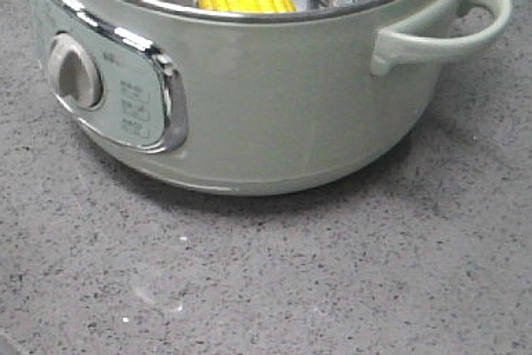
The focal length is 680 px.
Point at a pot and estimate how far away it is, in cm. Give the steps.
Position in the image: (224, 102)
Edges: (46, 71), (438, 71)
Apparent size = 438 − 46 = 392 px
True size ≈ 20.5 cm
Distance = focal length × true size / apparent size = 680 × 20.5 / 392 = 35.6 cm
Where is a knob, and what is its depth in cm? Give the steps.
Position in the image: (73, 75)
Edges: (51, 42), (93, 105)
Apparent size = √((93 − 51)² + (105 − 42)²) = 76 px
True size ≈ 3.8 cm
Distance = focal length × true size / apparent size = 680 × 3.8 / 76 = 34.0 cm
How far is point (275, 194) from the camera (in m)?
0.390
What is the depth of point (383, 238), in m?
0.395
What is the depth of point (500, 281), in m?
0.377
